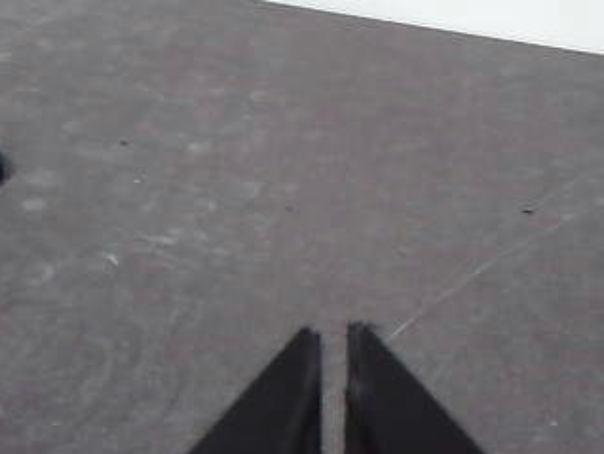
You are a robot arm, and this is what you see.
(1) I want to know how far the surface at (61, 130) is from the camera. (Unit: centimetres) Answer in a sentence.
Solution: The camera is 48.4 cm from the surface at (61, 130).
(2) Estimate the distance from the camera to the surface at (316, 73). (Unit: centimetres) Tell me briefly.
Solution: Looks like 60.0 cm.
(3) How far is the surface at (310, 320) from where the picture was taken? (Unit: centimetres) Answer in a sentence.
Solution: It's 36.8 cm away.
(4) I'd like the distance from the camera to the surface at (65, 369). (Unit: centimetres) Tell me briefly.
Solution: Estimated at 32.8 cm.
